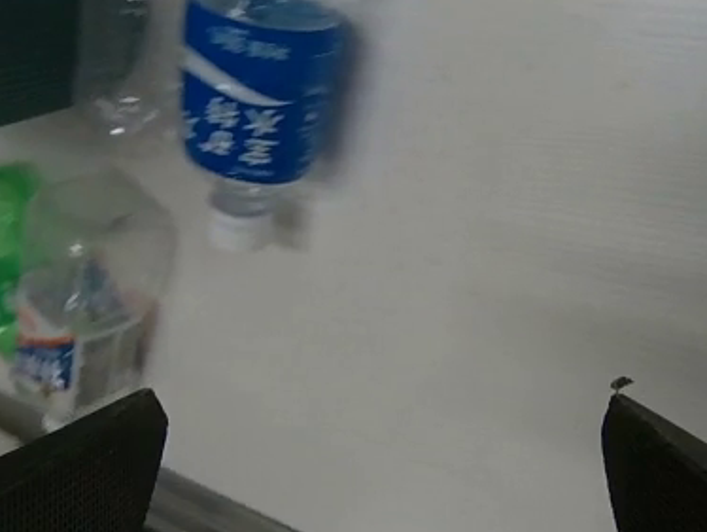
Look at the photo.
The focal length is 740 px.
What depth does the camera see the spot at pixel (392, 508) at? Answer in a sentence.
Looking through the camera, the spot at pixel (392, 508) is about 0.423 m away.
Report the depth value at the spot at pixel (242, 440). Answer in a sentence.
From where the picture was taken, the spot at pixel (242, 440) is about 0.484 m away.
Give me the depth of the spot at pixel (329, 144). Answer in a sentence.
Looking through the camera, the spot at pixel (329, 144) is about 0.362 m away.
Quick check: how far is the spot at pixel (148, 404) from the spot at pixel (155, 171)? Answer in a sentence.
The Euclidean distance from the spot at pixel (148, 404) to the spot at pixel (155, 171) measures 0.319 m.
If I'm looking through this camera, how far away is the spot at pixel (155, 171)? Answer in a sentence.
From the lens, the spot at pixel (155, 171) is about 0.443 m away.
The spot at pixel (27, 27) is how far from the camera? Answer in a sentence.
The estimated depth of the spot at pixel (27, 27) from the camera is 0.358 m.
